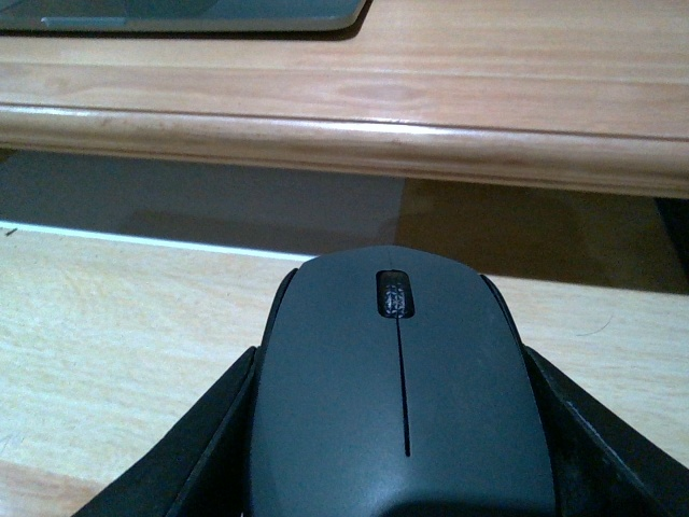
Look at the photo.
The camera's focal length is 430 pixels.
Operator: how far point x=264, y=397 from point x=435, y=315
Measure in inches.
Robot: Approx. 1.6 in
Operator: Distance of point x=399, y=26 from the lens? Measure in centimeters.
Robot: Approx. 22.5 cm
